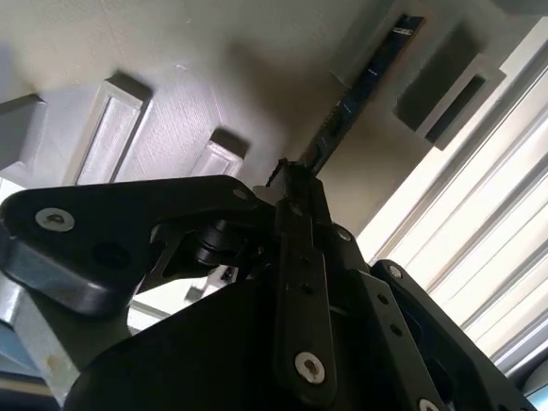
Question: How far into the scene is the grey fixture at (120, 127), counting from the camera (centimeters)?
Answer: 15.9 centimeters.

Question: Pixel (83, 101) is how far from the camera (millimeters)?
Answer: 160 millimeters.

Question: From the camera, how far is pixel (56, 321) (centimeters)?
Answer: 6.4 centimeters.

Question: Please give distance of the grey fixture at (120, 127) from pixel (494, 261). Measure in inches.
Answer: 8.2 inches.

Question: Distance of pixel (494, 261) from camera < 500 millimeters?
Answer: Yes.

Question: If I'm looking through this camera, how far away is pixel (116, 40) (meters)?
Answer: 0.148 meters.

